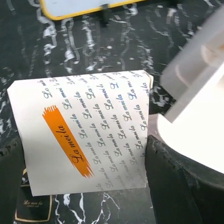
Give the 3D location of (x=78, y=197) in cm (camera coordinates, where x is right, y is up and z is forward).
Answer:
(-6.1, -15.7, 41.1)

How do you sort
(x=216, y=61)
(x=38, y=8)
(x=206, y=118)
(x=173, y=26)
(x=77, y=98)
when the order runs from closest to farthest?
(x=77, y=98) → (x=216, y=61) → (x=206, y=118) → (x=38, y=8) → (x=173, y=26)

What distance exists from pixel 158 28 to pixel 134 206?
13.70 inches

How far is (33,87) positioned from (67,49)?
33.8cm

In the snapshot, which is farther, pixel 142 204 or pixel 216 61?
pixel 142 204

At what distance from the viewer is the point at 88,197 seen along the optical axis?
413 millimetres

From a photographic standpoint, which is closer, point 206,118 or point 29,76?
point 206,118

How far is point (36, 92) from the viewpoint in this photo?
0.374ft

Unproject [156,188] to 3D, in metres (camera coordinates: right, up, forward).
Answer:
(0.023, -0.039, 0.118)

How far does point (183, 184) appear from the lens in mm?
86

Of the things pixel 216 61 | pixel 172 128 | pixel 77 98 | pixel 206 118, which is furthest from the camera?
pixel 206 118

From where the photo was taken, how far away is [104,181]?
14.6cm

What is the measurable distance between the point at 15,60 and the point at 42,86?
0.345 m

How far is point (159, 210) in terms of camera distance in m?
0.115

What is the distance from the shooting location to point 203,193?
0.072 meters

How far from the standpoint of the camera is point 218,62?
243mm

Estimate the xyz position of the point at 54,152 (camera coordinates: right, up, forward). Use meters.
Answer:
(-0.034, -0.024, 0.131)

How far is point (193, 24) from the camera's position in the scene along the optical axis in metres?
0.470

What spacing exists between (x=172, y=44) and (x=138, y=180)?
1.227 ft

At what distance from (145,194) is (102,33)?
31.8 cm

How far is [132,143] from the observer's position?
13.6 cm

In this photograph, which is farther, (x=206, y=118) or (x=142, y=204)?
(x=142, y=204)
